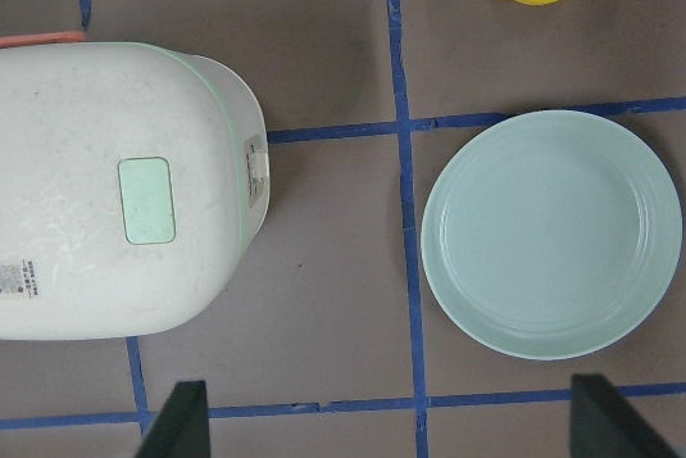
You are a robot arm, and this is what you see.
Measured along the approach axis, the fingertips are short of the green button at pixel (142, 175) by 151 mm.
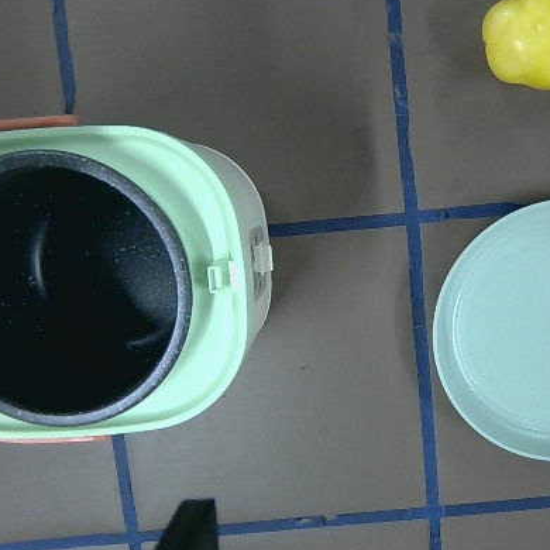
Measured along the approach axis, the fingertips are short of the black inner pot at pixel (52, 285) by 283 mm.
